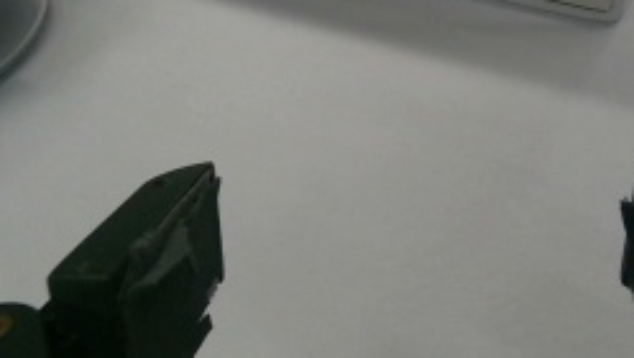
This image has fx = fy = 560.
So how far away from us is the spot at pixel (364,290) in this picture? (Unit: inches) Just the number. 7.3
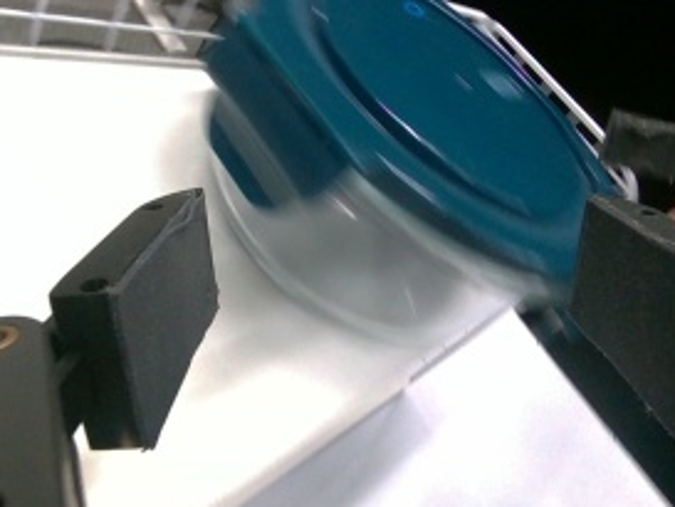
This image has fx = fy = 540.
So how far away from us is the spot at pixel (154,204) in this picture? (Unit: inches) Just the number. 4.0
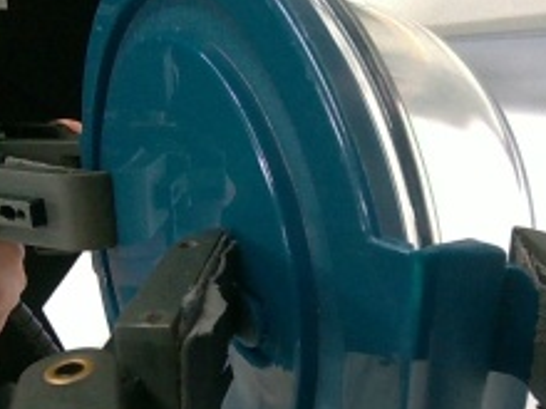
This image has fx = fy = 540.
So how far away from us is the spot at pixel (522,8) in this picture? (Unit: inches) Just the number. 9.9
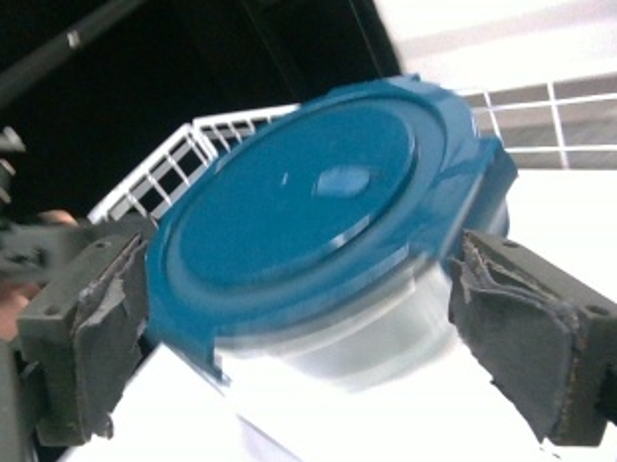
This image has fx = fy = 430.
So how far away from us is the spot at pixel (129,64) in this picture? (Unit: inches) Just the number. 45.6
